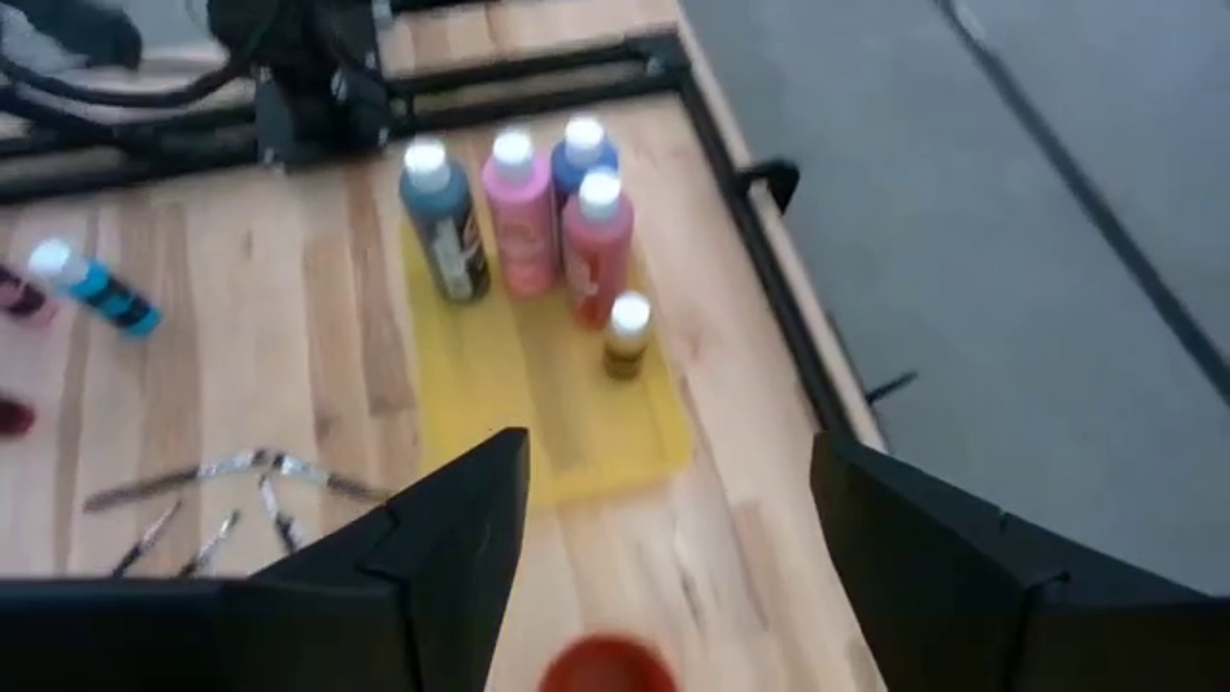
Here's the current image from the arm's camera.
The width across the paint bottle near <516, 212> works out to 0.045 m.
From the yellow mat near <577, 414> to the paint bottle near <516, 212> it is 0.171 m.
